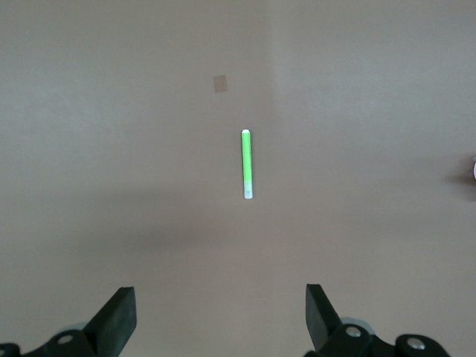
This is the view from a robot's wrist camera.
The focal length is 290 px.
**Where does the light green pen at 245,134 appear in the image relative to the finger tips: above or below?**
above

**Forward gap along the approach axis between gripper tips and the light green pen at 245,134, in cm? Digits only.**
39.2

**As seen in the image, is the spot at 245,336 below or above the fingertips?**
below

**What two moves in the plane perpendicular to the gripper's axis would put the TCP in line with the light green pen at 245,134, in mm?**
right by 20; up by 118

